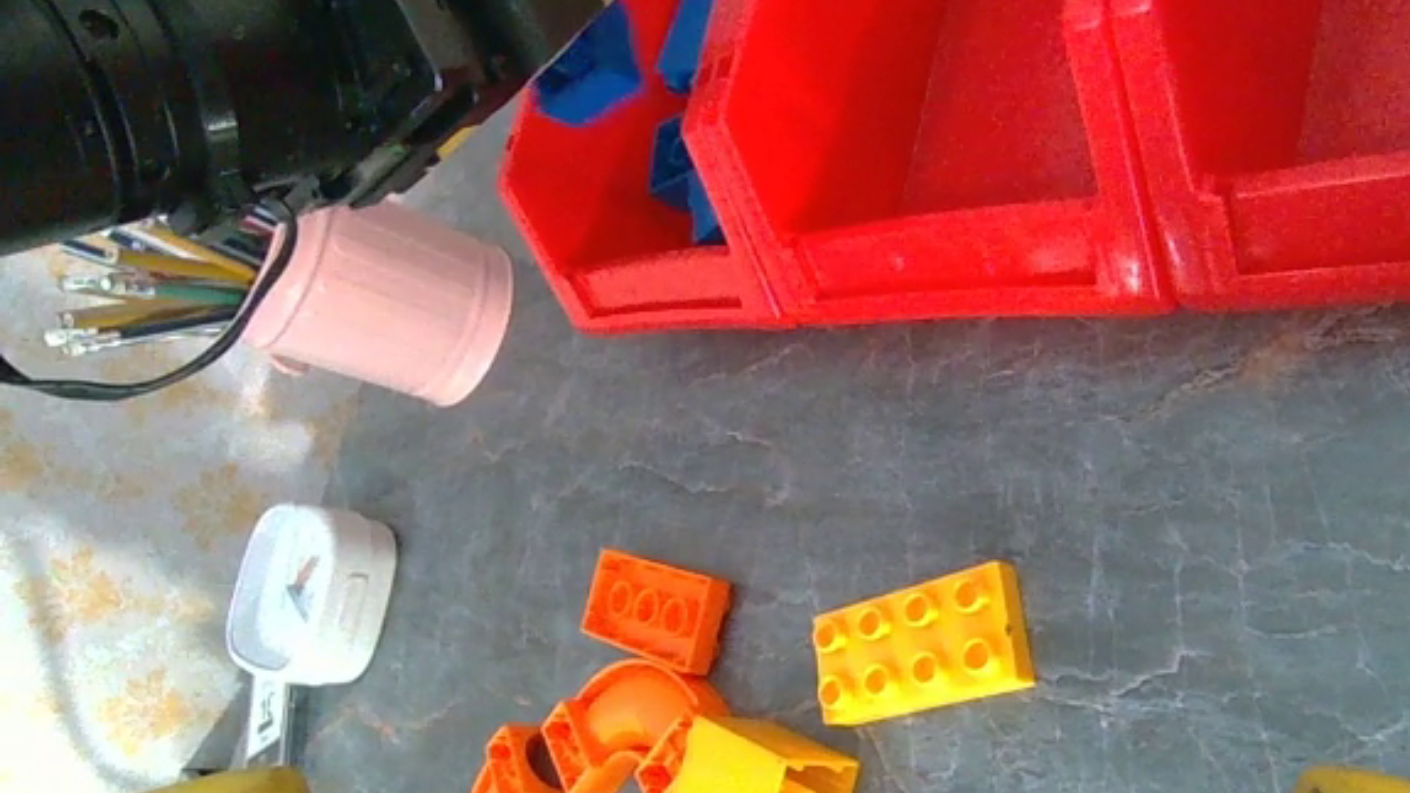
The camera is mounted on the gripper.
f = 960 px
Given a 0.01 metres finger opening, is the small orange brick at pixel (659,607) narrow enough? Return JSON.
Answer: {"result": false}
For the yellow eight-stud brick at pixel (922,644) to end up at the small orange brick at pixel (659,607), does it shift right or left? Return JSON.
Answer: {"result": "left"}
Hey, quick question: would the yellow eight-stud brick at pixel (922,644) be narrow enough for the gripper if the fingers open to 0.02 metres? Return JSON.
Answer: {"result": false}
